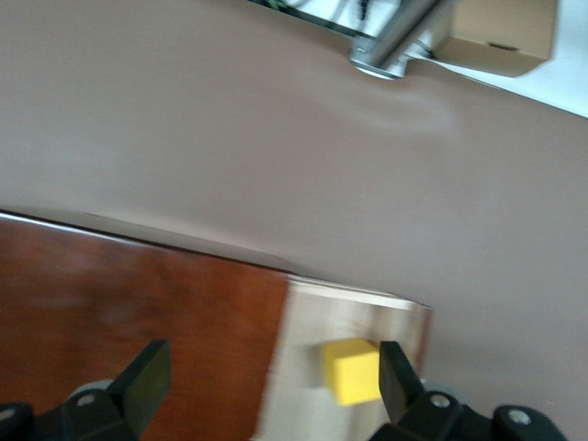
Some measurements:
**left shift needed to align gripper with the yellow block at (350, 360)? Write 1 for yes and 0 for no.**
0

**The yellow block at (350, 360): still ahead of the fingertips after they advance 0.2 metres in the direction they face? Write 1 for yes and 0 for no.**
1

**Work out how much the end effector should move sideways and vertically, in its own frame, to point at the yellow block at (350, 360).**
right: 0.078 metres, down: 0.137 metres

